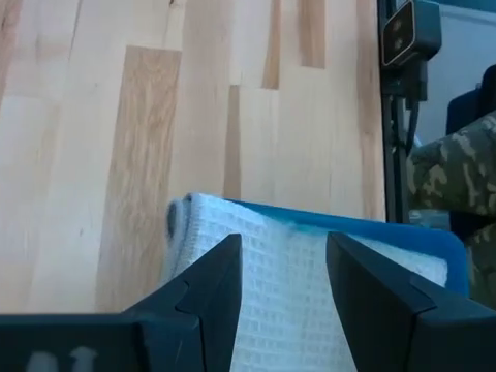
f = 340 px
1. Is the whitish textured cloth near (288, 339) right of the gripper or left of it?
My answer: right.
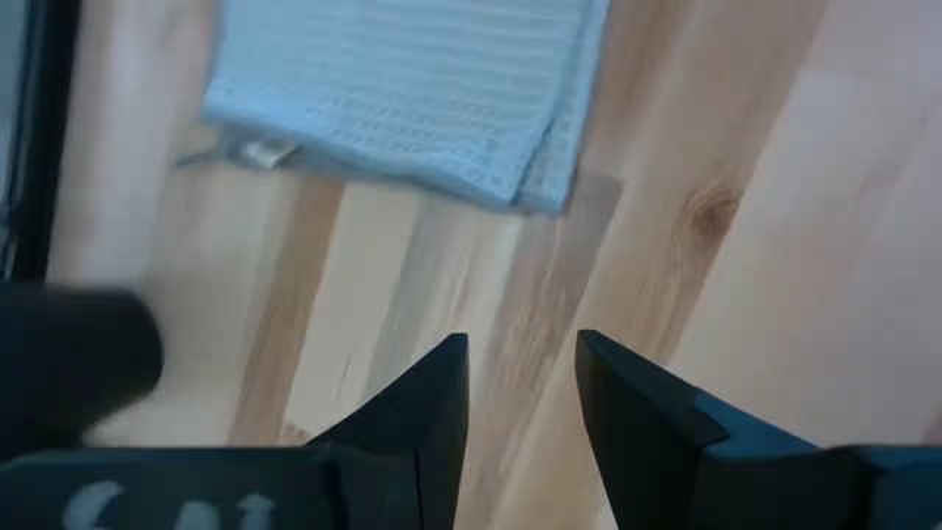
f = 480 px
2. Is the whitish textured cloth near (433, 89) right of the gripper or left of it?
My answer: left.
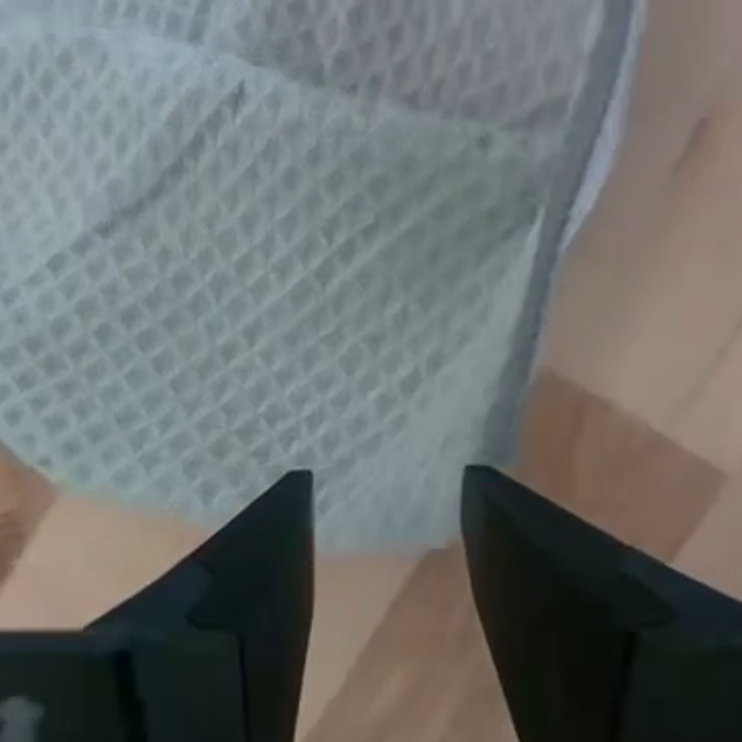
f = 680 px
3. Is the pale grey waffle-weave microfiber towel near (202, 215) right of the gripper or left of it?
My answer: left.
